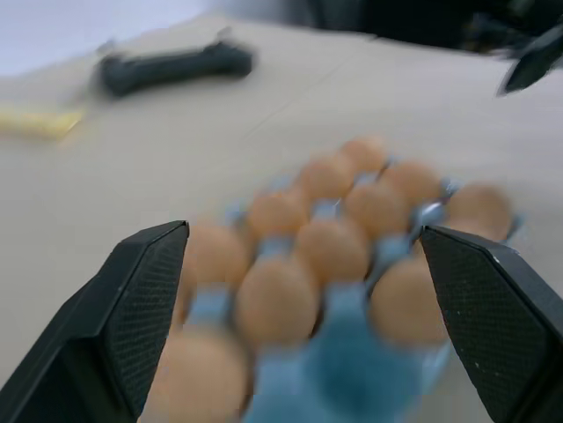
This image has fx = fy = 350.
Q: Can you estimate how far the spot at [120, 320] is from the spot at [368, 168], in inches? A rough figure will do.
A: 10 inches.
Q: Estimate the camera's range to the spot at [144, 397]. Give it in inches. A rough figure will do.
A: 3 inches.
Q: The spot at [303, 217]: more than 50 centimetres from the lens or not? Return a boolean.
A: False
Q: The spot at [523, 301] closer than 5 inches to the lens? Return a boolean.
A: True
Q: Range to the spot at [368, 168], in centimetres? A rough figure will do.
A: 28 centimetres.
